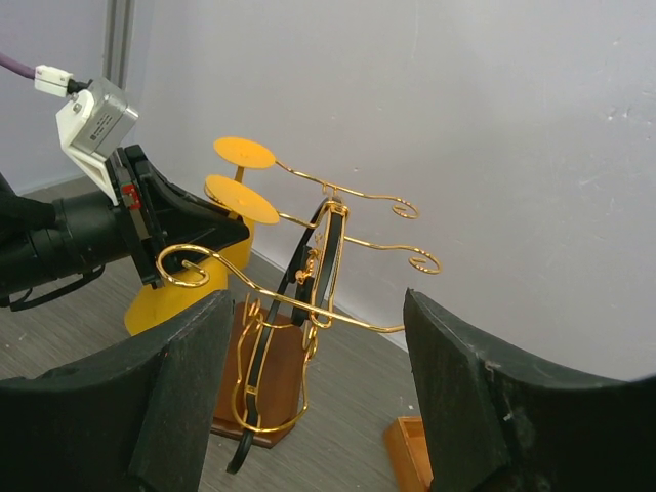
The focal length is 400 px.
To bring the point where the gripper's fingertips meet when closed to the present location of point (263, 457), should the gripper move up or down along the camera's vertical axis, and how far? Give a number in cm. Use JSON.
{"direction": "down", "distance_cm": 22.8}

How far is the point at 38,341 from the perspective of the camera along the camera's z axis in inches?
18.92

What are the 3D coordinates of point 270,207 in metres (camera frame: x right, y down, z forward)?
(-0.051, -0.042, 0.391)

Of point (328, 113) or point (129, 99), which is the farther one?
point (129, 99)

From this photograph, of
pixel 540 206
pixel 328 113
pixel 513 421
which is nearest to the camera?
pixel 513 421

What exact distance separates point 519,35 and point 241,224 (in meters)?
0.413

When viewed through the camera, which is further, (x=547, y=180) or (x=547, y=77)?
(x=547, y=180)

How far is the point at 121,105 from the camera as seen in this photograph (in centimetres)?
24.6

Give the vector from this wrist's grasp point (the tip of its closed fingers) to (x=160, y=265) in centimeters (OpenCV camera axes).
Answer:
(-12.5, -0.6, 16.6)

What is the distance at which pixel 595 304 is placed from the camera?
0.575 m

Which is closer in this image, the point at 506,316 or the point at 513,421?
the point at 513,421

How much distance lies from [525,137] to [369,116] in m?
0.217

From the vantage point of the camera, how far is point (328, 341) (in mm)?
660

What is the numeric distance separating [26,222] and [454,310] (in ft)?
1.943

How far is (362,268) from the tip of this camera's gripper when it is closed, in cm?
56.4

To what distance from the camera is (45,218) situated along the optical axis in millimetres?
275

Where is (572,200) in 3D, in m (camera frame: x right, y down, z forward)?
(0.335, -0.067, 0.534)

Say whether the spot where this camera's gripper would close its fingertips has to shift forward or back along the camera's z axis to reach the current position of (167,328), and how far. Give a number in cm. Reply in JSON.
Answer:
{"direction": "back", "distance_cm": 4.5}

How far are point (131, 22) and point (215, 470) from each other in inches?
28.35

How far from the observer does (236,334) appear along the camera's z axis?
0.584 m

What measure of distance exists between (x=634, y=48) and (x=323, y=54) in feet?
1.256

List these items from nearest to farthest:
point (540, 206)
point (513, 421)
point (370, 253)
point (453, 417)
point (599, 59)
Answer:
point (513, 421) < point (453, 417) < point (599, 59) < point (540, 206) < point (370, 253)

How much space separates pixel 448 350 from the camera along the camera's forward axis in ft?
0.319

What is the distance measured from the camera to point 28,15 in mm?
577

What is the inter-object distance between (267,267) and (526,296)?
1.440ft

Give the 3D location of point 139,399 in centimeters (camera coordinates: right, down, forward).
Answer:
(-3.5, 2.8, 7.7)

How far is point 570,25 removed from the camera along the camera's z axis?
1.525 ft
